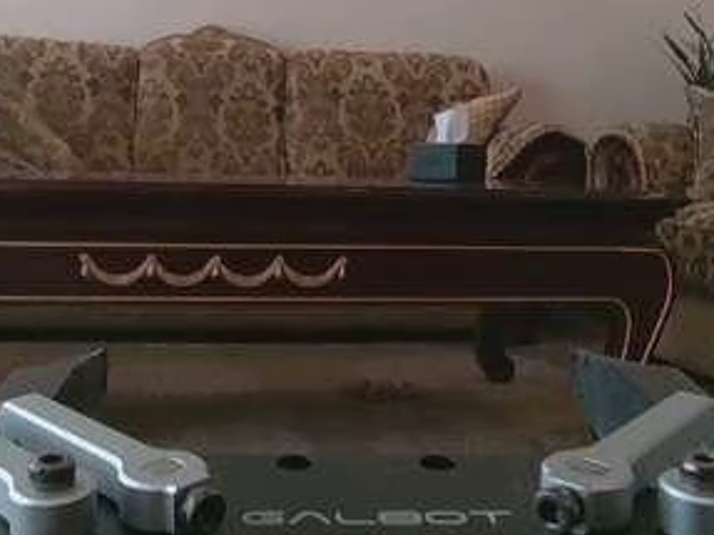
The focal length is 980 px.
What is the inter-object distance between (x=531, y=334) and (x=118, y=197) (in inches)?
67.59

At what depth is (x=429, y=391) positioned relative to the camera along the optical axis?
7.820 feet

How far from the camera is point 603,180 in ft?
9.614

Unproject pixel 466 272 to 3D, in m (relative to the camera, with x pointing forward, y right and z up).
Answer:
(1.748, 0.190, -0.005)

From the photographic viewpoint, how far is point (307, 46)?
3.737 metres

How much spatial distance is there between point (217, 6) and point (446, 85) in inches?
36.92

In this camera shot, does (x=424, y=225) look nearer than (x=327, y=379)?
Yes

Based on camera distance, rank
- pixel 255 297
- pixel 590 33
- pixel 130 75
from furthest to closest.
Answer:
pixel 590 33
pixel 130 75
pixel 255 297

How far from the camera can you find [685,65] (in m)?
3.845

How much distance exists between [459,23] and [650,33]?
0.807 metres

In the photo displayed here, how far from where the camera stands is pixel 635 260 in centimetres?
180.7

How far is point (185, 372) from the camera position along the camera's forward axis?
8.211 ft

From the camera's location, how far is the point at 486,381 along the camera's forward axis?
2492 millimetres

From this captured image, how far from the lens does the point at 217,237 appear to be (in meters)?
1.648

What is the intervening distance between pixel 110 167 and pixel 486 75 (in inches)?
55.46

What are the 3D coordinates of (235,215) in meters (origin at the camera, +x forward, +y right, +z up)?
(1.645, -0.207, 0.090)

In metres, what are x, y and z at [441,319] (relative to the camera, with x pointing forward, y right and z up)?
(2.980, 0.248, -0.149)

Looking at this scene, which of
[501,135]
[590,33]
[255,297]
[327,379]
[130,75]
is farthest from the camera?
[590,33]

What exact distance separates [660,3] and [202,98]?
1.946m

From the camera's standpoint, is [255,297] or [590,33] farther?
[590,33]

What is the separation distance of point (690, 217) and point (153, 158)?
5.690ft

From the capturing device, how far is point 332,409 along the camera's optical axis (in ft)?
7.202

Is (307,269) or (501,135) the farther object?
(501,135)
